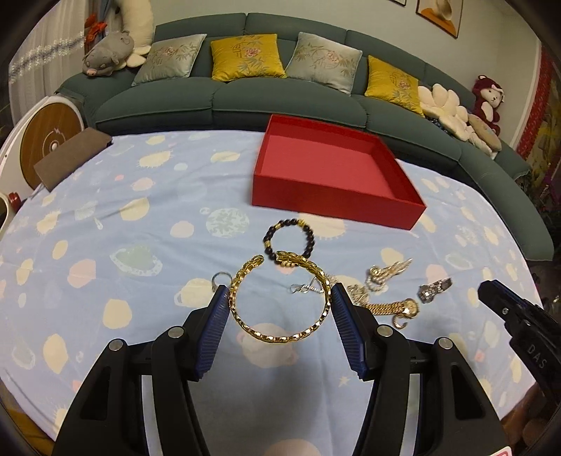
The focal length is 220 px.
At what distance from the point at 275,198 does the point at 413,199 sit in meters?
0.21

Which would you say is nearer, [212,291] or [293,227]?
[212,291]

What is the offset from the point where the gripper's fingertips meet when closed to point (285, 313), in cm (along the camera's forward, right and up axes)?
(5.9, 0.4, -3.6)

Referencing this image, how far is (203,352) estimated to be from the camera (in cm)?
6.9

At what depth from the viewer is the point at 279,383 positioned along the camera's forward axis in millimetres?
146

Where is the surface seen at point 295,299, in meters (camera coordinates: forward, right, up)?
(0.200, 0.013, -0.060)

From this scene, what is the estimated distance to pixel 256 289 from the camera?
0.20 m

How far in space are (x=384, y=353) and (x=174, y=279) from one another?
193 mm

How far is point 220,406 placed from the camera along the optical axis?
12.6 centimetres

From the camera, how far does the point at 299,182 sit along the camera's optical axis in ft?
0.79

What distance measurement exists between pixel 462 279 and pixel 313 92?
99.3 centimetres

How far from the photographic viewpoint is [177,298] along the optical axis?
0.18 metres

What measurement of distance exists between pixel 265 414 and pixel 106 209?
1.041ft

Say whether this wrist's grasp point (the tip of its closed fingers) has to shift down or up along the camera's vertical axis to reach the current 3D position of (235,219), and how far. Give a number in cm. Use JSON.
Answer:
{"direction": "up", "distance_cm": 5.5}

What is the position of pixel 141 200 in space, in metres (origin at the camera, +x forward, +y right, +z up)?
(0.257, -0.197, 0.049)

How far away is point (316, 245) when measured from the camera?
0.810 ft

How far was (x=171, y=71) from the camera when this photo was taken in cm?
87.3

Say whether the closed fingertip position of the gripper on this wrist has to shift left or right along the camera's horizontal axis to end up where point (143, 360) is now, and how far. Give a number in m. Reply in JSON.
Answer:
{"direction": "left", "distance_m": 0.050}

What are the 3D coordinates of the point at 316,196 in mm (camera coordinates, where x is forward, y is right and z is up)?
(257, 42, 47)

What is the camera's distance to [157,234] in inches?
8.86

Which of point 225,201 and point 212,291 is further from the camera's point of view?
point 225,201

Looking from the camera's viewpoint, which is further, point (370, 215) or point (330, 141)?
point (330, 141)

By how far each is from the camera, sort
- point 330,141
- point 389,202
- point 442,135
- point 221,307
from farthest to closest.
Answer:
point 442,135
point 330,141
point 389,202
point 221,307

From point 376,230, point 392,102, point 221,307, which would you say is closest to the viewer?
point 221,307

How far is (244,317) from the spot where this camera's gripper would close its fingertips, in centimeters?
7.1

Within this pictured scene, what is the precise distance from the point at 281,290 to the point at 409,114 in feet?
4.17

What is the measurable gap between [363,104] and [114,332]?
1238 millimetres
